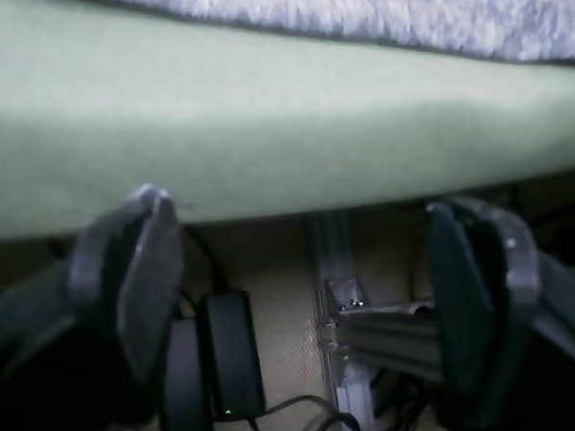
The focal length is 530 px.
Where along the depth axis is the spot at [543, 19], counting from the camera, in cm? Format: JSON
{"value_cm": 18.0}

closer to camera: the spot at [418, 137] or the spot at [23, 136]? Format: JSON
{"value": "spot at [23, 136]"}

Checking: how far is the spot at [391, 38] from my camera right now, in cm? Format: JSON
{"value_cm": 16.9}

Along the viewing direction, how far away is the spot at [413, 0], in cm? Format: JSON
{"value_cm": 17.3}

